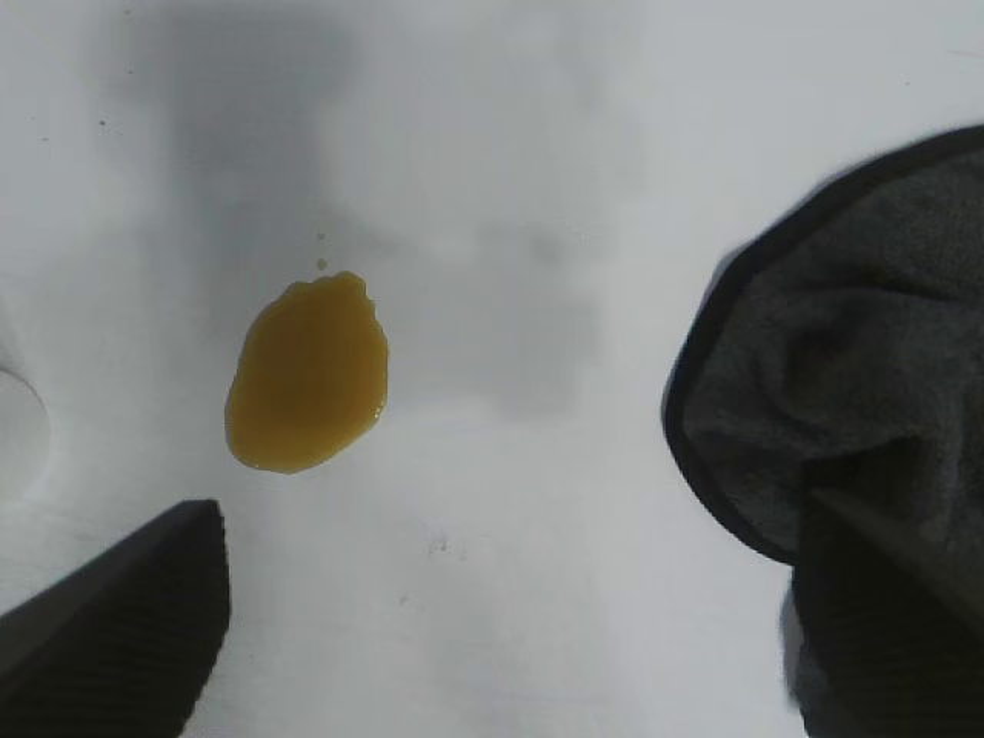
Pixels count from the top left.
How broad is the stain at column 309, row 385 in centimetres? Tell me briefly. -> To fit around the stain at column 309, row 385, the fingers should spread 5.1 cm.
How far does the stain at column 309, row 385 lie from the point of view of this shot in centimetres? Tell me briefly. -> The z-distance from the camera to the stain at column 309, row 385 is 26.7 cm.
